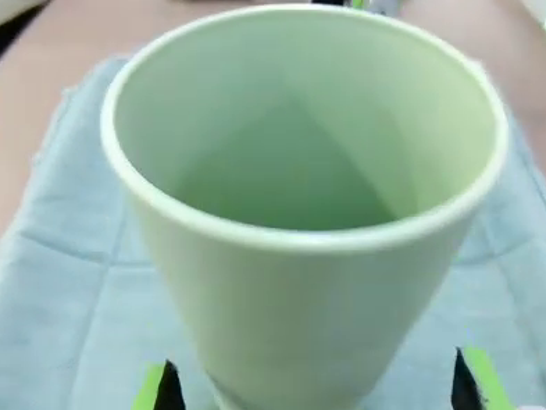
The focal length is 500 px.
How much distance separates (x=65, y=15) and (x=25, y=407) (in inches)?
17.97

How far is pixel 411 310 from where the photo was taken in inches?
4.22

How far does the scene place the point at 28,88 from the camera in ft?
1.350

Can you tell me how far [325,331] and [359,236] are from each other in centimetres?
2.8

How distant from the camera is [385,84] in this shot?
0.436 ft

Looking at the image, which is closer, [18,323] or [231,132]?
[231,132]

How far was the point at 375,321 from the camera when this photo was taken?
0.099 m

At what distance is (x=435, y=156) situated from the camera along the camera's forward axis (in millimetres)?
128

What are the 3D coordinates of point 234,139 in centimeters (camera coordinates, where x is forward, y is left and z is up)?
(14.5, 1.1, 1.9)

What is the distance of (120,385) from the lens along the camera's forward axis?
8.68 inches

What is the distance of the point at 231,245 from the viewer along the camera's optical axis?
7.9cm

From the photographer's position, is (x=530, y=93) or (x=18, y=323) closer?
(x=18, y=323)

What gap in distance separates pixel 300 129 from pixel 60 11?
0.500 metres

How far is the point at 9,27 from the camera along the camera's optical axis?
58.3cm

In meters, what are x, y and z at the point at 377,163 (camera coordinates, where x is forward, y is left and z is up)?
(0.148, -0.031, 0.012)

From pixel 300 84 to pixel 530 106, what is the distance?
0.333 meters

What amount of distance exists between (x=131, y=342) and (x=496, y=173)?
200 millimetres

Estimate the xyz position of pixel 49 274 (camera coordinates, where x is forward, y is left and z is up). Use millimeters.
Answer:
(251, 119, -37)

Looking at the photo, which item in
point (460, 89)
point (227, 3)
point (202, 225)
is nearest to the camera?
point (202, 225)

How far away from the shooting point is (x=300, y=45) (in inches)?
5.27

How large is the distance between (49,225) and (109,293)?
0.181 ft

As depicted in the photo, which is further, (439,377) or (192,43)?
(439,377)

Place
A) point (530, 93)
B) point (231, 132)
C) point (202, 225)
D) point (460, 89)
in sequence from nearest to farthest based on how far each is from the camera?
point (202, 225) → point (460, 89) → point (231, 132) → point (530, 93)
